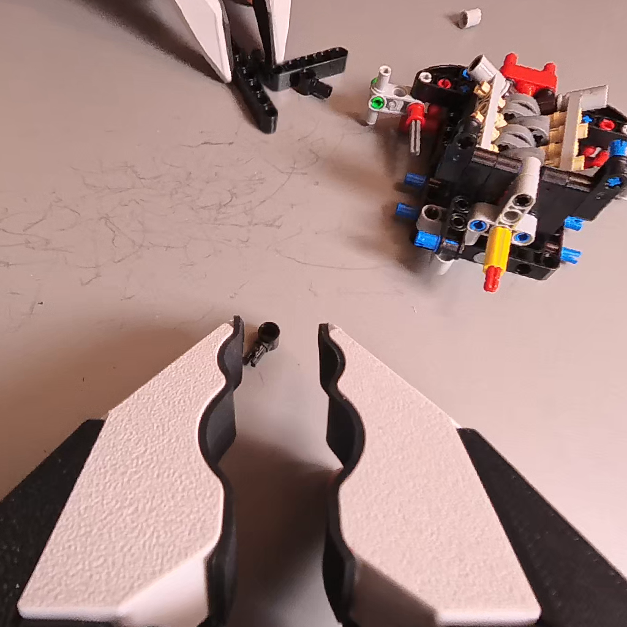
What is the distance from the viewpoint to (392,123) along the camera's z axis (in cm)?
23.4

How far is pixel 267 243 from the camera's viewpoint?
0.195 meters

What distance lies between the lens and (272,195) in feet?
0.680

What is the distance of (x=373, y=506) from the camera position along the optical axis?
7.5cm

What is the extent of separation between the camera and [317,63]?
0.235 m

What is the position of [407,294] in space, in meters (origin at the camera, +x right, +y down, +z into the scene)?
(0.035, -0.006, 0.190)

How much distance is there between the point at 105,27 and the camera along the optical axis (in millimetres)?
246

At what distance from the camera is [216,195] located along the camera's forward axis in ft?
0.669

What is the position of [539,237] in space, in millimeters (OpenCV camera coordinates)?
(85, -27, 197)

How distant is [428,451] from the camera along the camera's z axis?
0.285ft

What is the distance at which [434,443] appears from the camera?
0.089 metres

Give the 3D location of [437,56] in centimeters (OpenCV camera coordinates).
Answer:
(5.9, -12.2, 26.0)
